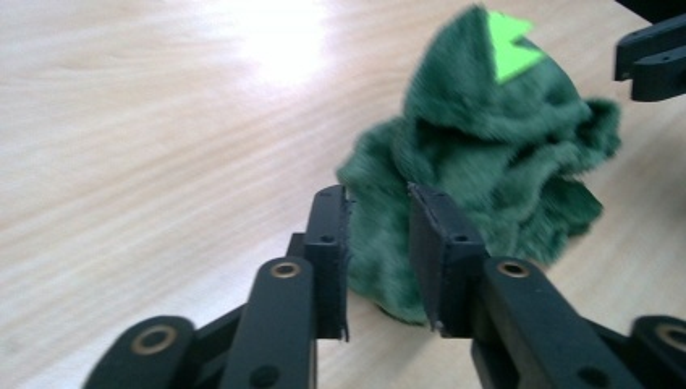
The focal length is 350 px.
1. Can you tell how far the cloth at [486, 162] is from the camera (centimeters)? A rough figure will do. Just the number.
16
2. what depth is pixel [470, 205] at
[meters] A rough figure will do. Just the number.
0.16
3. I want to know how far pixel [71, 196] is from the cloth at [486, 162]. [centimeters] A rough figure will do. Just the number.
21
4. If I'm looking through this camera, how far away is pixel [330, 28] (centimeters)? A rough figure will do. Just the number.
31
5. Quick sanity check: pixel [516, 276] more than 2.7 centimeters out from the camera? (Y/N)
Y
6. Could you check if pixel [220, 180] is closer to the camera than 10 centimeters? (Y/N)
N
